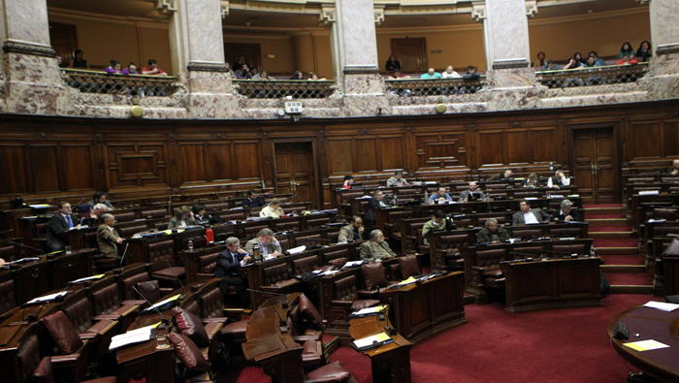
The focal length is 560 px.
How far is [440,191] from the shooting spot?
11820 mm

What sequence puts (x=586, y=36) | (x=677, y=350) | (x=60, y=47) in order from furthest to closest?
(x=586, y=36) > (x=60, y=47) > (x=677, y=350)

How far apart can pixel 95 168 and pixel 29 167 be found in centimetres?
136

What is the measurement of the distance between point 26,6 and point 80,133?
282cm

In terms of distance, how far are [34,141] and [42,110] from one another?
0.67m

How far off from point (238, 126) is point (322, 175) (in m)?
2.65

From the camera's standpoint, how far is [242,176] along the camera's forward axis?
14.5m

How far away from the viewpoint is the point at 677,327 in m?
4.63

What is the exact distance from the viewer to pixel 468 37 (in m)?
20.2

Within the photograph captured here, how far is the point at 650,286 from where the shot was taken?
8289mm

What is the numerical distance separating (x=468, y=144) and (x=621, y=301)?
851cm

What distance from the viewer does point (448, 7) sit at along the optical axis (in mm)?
17344

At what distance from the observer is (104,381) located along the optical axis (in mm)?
4379

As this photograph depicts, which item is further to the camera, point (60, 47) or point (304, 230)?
point (60, 47)

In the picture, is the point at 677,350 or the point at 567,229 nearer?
the point at 677,350

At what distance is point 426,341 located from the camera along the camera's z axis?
691 cm

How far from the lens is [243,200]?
1234cm

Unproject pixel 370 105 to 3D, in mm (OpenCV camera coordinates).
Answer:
(855, -2415, 15539)

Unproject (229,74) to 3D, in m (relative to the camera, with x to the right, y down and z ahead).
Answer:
(-2.84, -3.03, 14.34)

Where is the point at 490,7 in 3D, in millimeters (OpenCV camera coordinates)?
(4412, -5391, 16250)

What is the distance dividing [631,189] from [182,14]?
1142 cm

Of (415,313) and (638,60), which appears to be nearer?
(415,313)

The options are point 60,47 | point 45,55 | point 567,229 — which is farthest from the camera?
point 60,47
